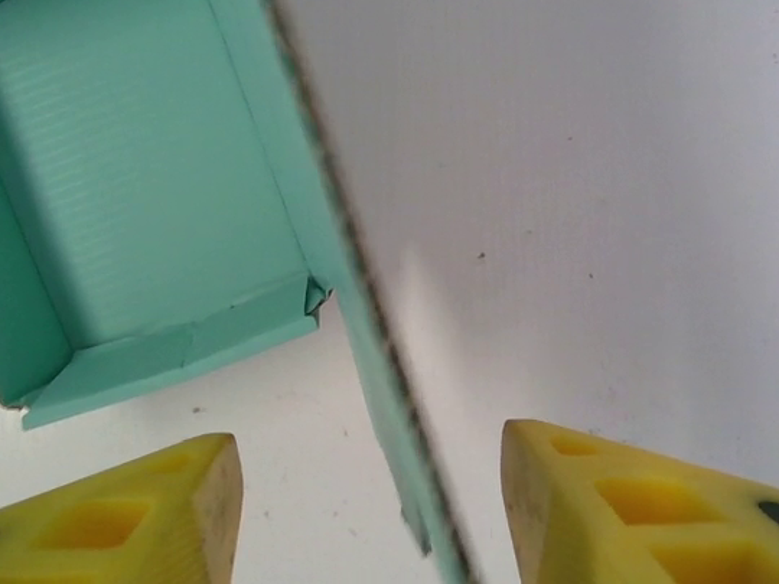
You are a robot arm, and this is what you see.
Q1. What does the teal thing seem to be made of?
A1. Cardboard

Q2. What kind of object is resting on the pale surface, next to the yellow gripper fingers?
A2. Box

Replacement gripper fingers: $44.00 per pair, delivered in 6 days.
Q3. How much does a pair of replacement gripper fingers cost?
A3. $44.00 per pair

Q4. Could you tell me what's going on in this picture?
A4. An open, empty teal cardboard box with a torn or folded flap sits on a pale surface dotted with small dark specks. Two yellow gripper fingers reach in from the bottom corners, with one side wall of the box running down between them.

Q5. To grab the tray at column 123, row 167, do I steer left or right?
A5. left

